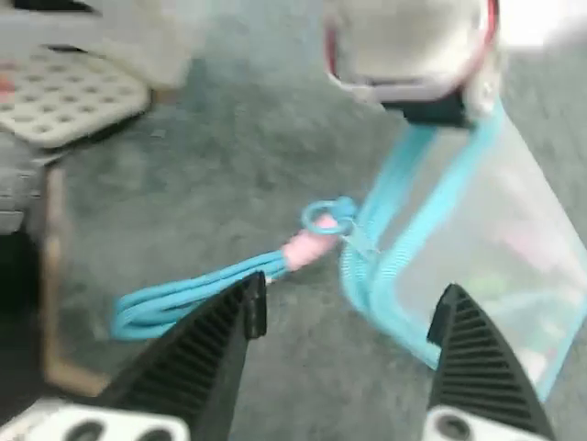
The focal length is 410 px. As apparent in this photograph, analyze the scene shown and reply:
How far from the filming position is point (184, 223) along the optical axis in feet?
0.746

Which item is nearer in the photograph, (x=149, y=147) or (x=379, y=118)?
(x=149, y=147)

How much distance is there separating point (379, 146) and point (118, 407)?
0.224 m

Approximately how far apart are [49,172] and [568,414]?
372 millimetres

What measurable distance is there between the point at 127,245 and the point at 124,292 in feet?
0.079

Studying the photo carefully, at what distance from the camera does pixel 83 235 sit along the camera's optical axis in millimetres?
212

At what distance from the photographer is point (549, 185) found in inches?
12.21

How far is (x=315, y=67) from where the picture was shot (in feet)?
0.850

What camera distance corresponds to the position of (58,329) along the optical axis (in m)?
0.204

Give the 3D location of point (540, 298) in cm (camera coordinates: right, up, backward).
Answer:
(16.6, -5.4, -28.9)

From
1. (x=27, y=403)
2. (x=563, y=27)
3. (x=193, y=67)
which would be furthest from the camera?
(x=563, y=27)

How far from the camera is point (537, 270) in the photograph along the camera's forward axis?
0.288 metres

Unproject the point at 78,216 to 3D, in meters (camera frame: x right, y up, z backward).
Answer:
(-0.114, 0.002, -0.212)

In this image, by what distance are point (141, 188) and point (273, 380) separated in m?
0.129

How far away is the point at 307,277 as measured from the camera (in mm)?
246

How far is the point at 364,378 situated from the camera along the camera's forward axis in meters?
0.252

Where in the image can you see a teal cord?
[182, 296]
